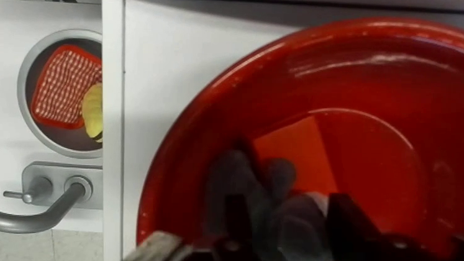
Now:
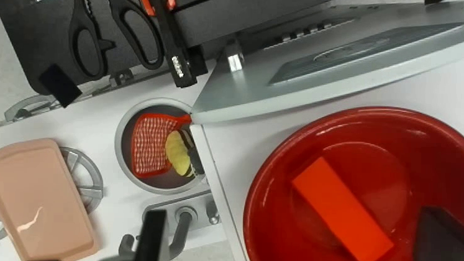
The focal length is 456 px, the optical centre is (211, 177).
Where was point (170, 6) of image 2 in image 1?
out of view
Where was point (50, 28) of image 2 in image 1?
out of view
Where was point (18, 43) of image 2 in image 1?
out of view
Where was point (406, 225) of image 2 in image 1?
out of view
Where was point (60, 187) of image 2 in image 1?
out of view
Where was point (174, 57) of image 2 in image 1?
out of view
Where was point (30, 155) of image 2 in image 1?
out of view
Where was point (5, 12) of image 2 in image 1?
out of view
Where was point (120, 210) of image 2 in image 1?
out of view
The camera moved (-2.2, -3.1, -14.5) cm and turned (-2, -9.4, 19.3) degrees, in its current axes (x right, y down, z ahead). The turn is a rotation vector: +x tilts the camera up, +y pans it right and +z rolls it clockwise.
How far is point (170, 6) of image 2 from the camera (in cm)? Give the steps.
Same point in image 1: out of view, so can't triangulate
Depth by eye ≈ 41.6 cm
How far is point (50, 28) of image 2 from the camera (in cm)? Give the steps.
Same point in image 1: out of view, so can't triangulate
Depth by eye ≈ 45.1 cm
